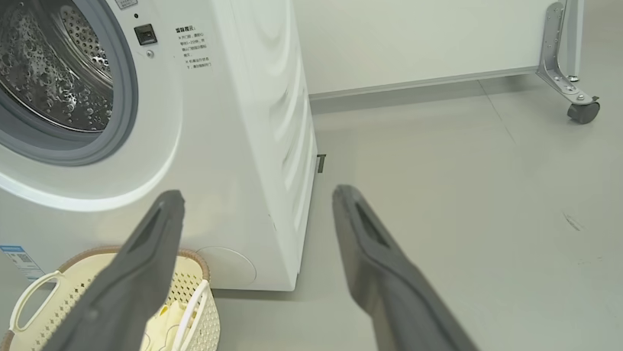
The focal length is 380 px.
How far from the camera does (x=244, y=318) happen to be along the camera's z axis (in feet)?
2.105

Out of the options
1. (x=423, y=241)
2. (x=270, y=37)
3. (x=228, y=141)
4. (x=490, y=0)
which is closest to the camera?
(x=228, y=141)

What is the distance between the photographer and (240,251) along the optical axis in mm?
586

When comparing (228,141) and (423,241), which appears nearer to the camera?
(228,141)

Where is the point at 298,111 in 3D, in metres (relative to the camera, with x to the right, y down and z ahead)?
(-0.026, -0.123, 0.725)

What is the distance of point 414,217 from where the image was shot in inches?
30.56

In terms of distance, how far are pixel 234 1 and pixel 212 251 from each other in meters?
0.371

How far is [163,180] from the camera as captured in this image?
509 mm

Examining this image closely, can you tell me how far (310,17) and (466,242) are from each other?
0.646 metres

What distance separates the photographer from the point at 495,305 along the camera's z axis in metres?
0.609

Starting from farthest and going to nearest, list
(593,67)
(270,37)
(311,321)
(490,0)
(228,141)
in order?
(593,67) > (490,0) > (311,321) > (270,37) > (228,141)

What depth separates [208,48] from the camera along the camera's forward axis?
1.263 feet

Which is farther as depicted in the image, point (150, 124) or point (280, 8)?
point (280, 8)

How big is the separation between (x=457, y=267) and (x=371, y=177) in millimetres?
284

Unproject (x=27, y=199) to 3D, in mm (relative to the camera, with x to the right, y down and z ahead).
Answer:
(-464, 42, 572)

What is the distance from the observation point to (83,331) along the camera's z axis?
2.51 inches

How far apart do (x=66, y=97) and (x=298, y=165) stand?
405 mm

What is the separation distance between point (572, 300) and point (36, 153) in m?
0.814

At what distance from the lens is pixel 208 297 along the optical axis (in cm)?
53.6

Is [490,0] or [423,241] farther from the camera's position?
[490,0]

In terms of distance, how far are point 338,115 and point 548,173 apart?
0.536m

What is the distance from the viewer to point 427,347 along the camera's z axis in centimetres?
7.2

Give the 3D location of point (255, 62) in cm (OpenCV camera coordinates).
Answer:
(-7.1, -14.4, 47.5)
